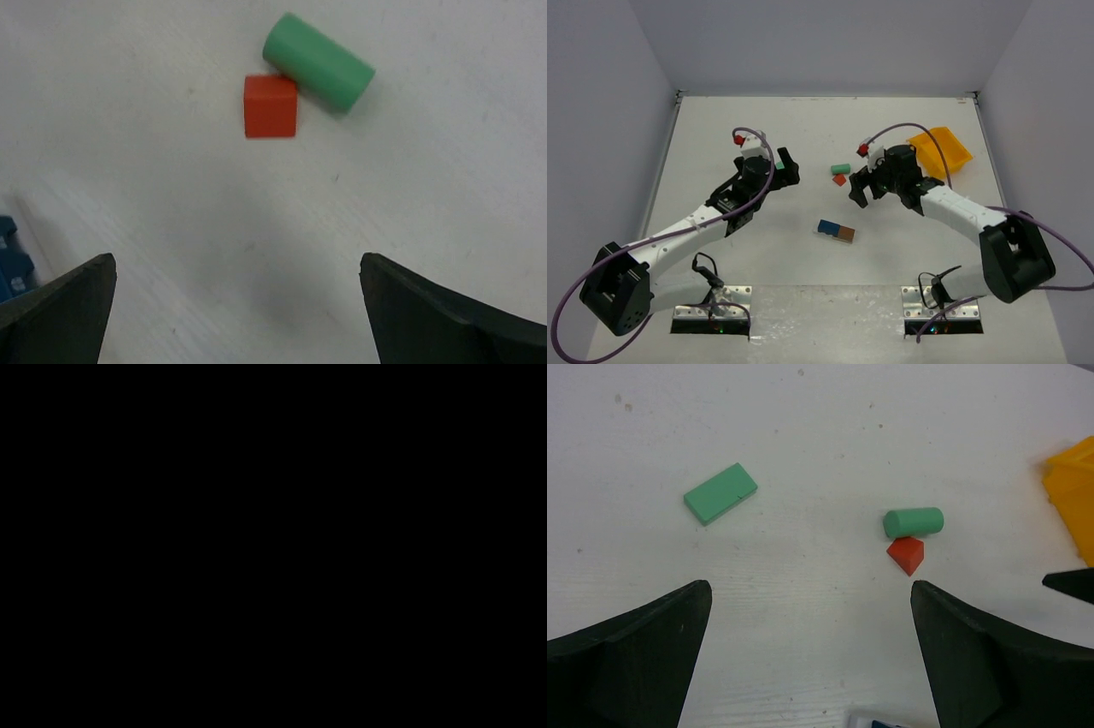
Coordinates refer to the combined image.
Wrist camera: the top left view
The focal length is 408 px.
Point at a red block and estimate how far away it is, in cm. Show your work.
Position in the image: (271, 105)
Edges: (271, 74), (271, 138)
Apparent span = 138 − 74 = 64 px
Physical span ≈ 3.6 cm
Distance from the camera = focal length × physical span / apparent span = 408 × 3.6 / 64 = 22.9 cm
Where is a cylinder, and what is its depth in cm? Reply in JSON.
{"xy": [319, 62], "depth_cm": 21.5}
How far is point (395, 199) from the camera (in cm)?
23.2
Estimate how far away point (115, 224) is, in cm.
24.5
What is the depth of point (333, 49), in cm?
21.5
